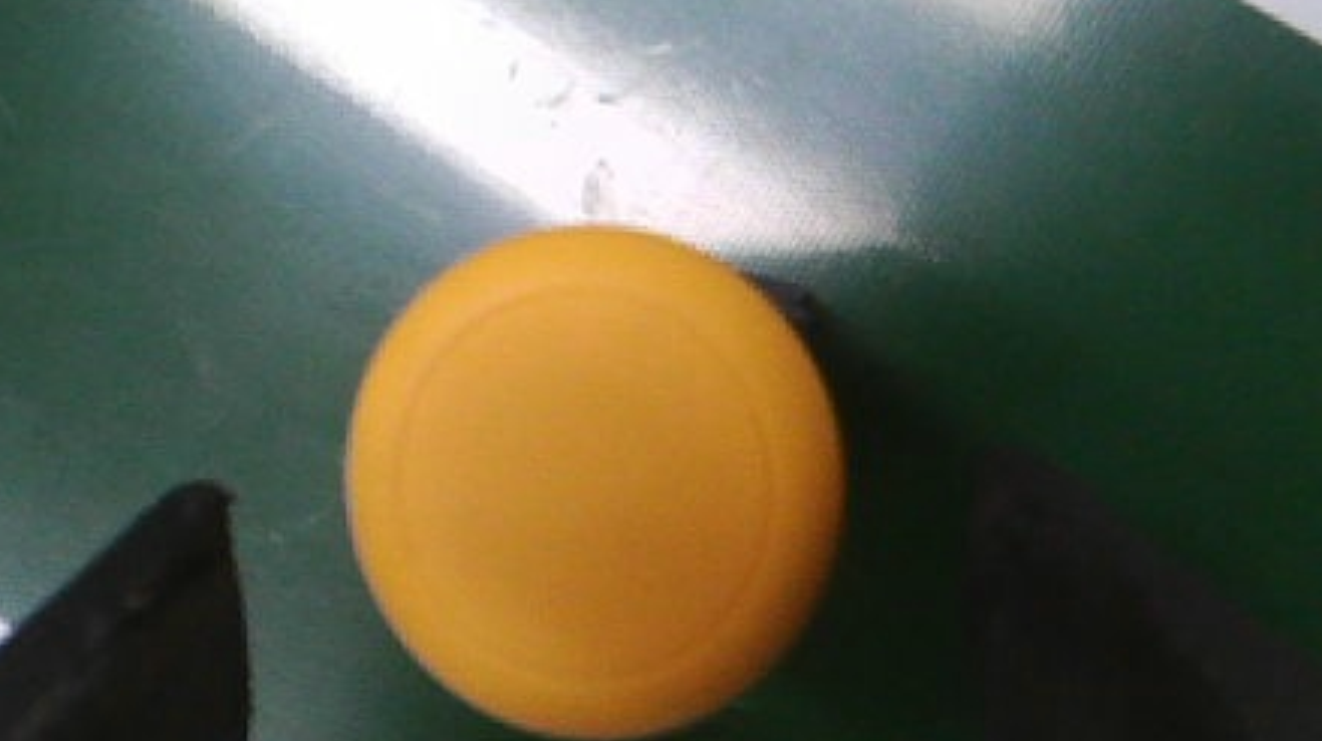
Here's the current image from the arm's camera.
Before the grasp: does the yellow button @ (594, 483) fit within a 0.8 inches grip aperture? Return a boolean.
False
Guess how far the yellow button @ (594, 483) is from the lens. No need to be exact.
0.11 meters.
